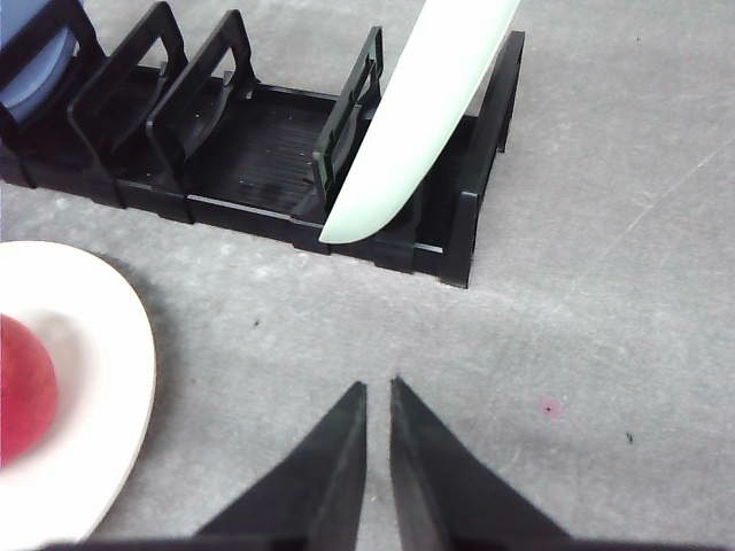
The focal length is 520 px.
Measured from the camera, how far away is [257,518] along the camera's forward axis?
0.232ft

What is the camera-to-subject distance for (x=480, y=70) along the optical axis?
177mm

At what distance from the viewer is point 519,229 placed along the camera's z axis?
308 mm

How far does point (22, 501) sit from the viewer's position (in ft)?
0.816

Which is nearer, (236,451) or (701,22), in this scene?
(236,451)

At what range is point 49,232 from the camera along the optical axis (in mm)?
336

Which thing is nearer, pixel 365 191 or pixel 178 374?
pixel 365 191

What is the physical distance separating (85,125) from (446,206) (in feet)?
0.678

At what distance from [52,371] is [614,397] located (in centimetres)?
27.4

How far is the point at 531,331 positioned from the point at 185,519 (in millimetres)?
191

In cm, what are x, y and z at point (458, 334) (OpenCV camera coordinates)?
(4.3, 3.2, 27.6)

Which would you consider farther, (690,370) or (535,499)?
(690,370)

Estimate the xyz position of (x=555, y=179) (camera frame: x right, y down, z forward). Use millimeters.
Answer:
(111, -59, 326)

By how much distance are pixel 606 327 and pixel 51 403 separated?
0.913 ft

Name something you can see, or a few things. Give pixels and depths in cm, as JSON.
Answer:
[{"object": "black rack", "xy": [253, 160], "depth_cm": 34.6}, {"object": "plate", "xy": [115, 343], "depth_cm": 28.8}]

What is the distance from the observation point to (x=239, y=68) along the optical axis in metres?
0.344

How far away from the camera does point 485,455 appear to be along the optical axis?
0.243 m

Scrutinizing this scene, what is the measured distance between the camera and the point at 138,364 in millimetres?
279
